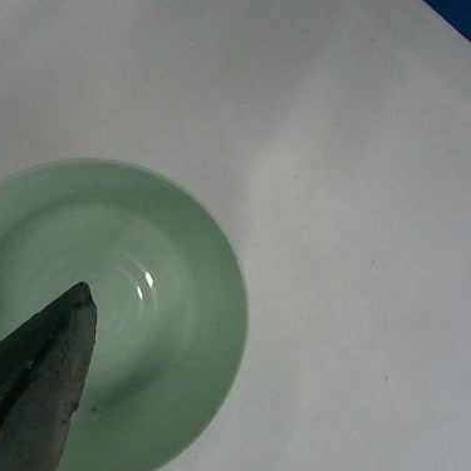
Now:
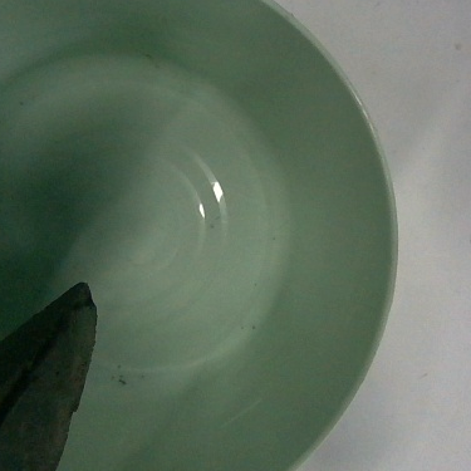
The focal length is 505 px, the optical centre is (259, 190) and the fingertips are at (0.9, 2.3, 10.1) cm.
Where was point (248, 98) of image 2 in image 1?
[165, 223]
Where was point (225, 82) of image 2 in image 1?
[151, 214]
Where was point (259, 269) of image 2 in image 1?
[179, 330]
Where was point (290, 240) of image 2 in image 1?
[196, 308]
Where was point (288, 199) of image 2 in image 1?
[194, 282]
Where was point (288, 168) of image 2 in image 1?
[192, 264]
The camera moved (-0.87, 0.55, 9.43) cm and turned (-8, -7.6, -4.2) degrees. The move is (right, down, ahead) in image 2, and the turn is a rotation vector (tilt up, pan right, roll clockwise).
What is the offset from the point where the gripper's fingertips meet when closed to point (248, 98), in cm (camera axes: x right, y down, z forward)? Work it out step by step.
Match in image 1: (165, 223)
Lens distortion: small
Without the rotation = (165, 223) rotated by (8, 7.6, 4.2) degrees = (233, 148)
Parallax in y = 148 − 98 = 50 px
Pixels from centre = 148 − 190 = -42 px
Depth = (focal length × move down − pixels from centre × move ahead) ÷ parallax = (505 × 0.55 − (-42) × 9.43) ÷ 50 = (277.75 − (-396.06)) ÷ 50 = 673.81 ÷ 50 = 13.5 cm
Right of the camera = (x − centre x) × depth ÷ focal length = (248 − 259) × 13.5 ÷ 505 = -0.3 cm
Down from the camera = (y − centre y) × depth ÷ focal length = (98 − 190) × 13.5 ÷ 505 = -2.5 cm
From the fingertips = (right, down, depth) − fingertips = (-0.3, -2.5, 13.5) − (0.9, 2.3, 10.1) = (-1.2, -4.8, 3.4) cm
Between the fingers? no
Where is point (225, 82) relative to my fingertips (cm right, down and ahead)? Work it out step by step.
Match in image 1: (151, 214)
Lens distortion: small
Without the rotation = (151, 214) rotated by (8, 7.6, 4.2) degrees = (220, 138)
Parallax in y = 138 − 82 = 56 px
Pixels from centre = 138 − 190 = -52 px
Depth = (focal length × move down − pixels from centre × move ahead) ÷ parallax = (505 × 0.55 − (-52) × 9.43) ÷ 56 = (277.75 − (-490.36)) ÷ 56 = 768.11 ÷ 56 = 13.7 cm
Right of the camera = (x − centre x) × depth ÷ focal length = (225 − 259) × 13.7 ÷ 505 = -0.9 cm
Down from the camera = (y − centre y) × depth ÷ focal length = (82 − 190) × 13.7 ÷ 505 = -2.9 cm
From the fingertips = (right, down, depth) − fingertips = (-0.9, -2.9, 13.7) − (0.9, 2.3, 10.1) = (-1.8, -5.2, 3.6) cm
Between the fingers? no
